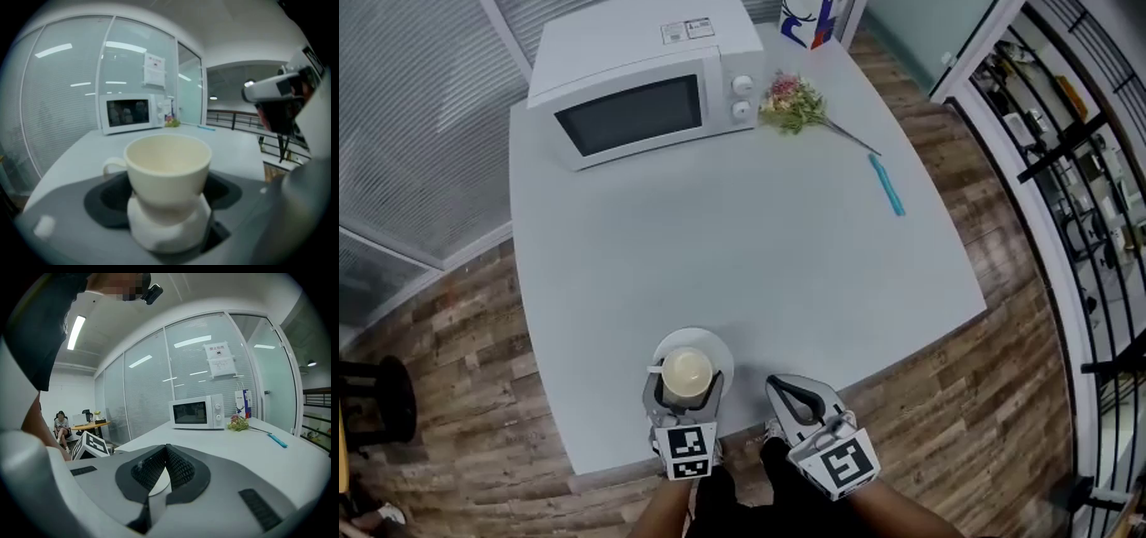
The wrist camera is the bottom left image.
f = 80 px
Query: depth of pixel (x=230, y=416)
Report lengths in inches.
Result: I'd say 30.6 in.
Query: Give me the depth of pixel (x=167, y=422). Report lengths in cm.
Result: Looks like 100.4 cm.
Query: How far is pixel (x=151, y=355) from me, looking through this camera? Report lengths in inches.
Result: Somewhere near 47.3 in.
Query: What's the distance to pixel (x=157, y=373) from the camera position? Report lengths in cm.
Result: Around 117.5 cm.
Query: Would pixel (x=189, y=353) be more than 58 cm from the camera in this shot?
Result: yes
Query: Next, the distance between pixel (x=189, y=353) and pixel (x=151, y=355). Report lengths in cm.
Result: Straight line: 64.4 cm.
